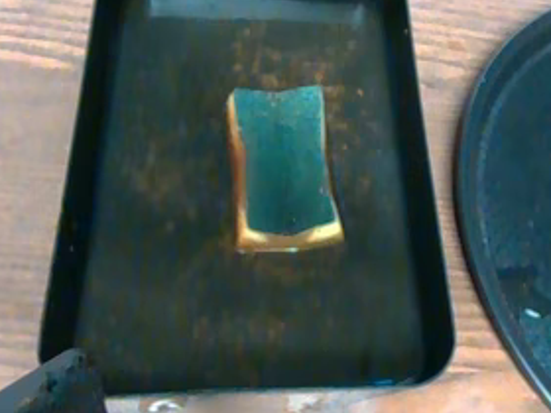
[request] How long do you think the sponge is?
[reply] 0.09 m
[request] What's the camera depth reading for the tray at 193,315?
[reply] 0.32 m
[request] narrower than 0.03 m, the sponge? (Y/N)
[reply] N
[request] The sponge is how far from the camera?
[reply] 0.33 m
